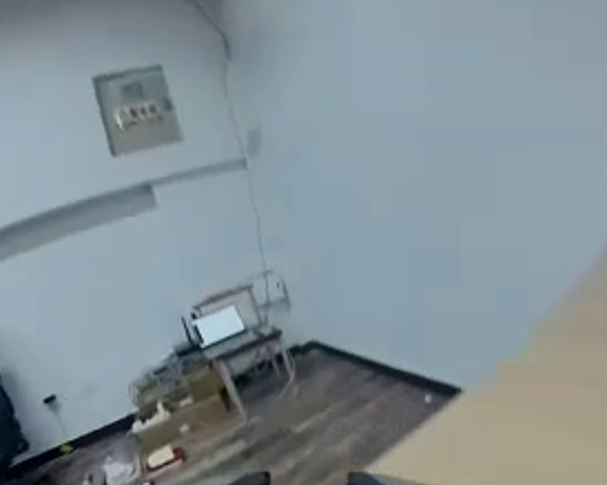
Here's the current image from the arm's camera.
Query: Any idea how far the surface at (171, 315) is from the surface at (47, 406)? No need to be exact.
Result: Close to 1.0 m.
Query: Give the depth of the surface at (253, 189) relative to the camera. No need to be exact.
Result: It's roughly 2.3 m from the lens.
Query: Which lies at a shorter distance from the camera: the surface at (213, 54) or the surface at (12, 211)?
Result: the surface at (12, 211)
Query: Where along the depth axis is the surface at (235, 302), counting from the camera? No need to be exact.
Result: That's 1.9 m.
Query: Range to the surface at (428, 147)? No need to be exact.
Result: Around 1.2 m.
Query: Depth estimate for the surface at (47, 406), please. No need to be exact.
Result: Estimated at 1.6 m.
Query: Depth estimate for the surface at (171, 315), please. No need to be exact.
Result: I'd estimate 2.0 m.
